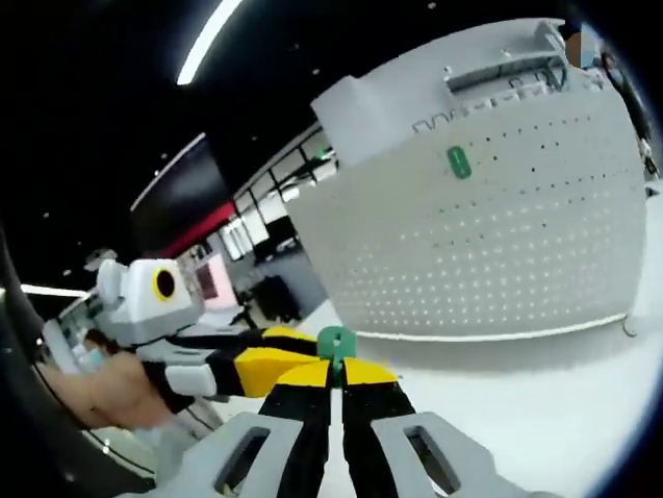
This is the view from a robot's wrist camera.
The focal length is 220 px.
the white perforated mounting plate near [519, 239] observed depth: 22.7 cm.
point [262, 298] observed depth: 264.5 cm.
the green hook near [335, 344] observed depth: 12.4 cm.
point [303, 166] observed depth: 406.6 cm.
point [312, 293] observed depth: 253.5 cm.
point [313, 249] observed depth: 49.5 cm.
